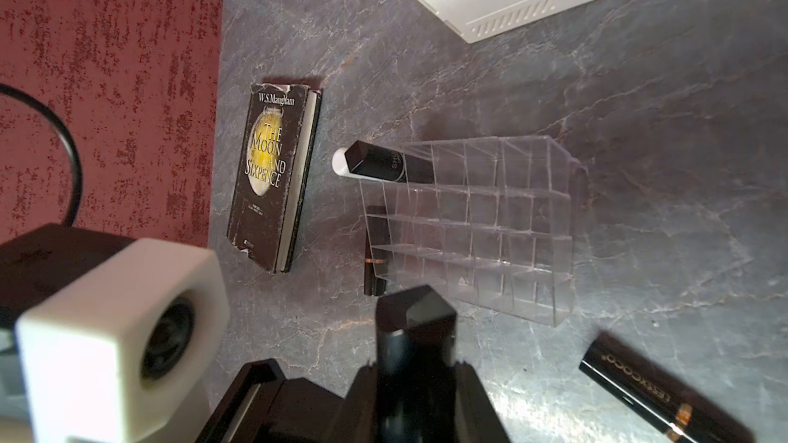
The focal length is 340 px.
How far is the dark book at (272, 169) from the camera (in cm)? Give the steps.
Physical size ≈ 21.4 cm
Edge pixels: (256, 262), (287, 85)
Size in pixels = √((287 - 256)² + (262 - 85)²) = 180 px
Distance = focal length × physical size / size in pixels = 340 × 21.4 / 180 = 40.4 cm
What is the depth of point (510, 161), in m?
0.256
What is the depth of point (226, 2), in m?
0.616
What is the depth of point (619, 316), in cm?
20.7
